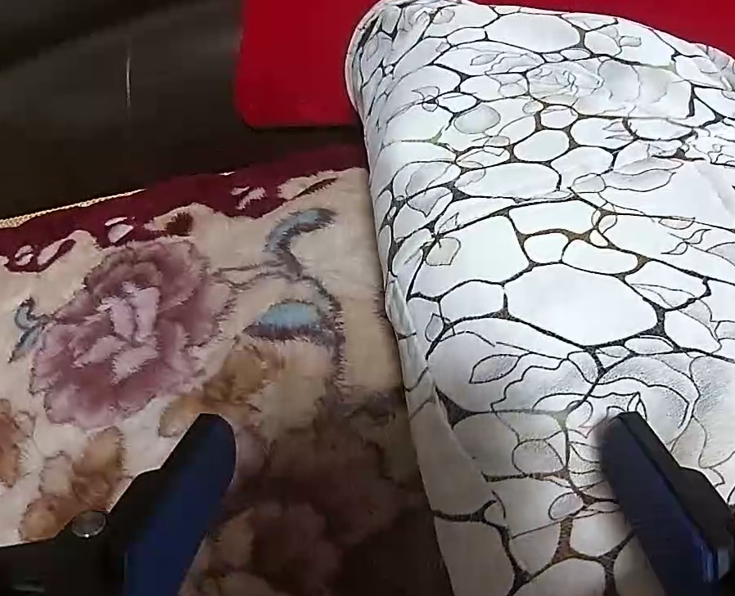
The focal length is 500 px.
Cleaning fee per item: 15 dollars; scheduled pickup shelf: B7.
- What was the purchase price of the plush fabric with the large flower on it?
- The purchase price of that fabric cannot be determined from the photo.
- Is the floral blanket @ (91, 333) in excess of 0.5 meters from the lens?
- No
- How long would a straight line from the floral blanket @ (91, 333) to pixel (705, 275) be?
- Around 0.279 meters, point to point.
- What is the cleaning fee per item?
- The cleaning fee is 15 dollars per item.
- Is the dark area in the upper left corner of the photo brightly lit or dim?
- The upper left corner of the photo is dim.
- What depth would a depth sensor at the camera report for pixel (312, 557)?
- About 0.152 meters.
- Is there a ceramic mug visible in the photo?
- No, there is no ceramic mug visible in the photo.
